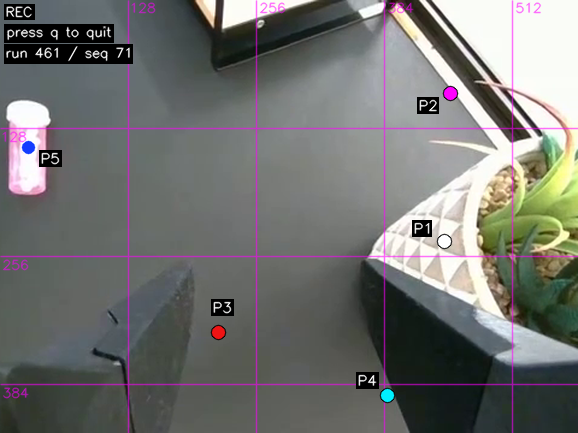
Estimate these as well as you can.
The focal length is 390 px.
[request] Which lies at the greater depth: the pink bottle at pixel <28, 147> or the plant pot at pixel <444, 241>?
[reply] pink bottle
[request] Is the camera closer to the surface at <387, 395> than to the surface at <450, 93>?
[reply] Yes
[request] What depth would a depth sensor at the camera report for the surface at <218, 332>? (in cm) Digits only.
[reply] 25.9
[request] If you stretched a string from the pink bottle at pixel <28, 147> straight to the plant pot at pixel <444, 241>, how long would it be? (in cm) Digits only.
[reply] 26.8
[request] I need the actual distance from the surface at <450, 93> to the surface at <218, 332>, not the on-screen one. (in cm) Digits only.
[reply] 29.8
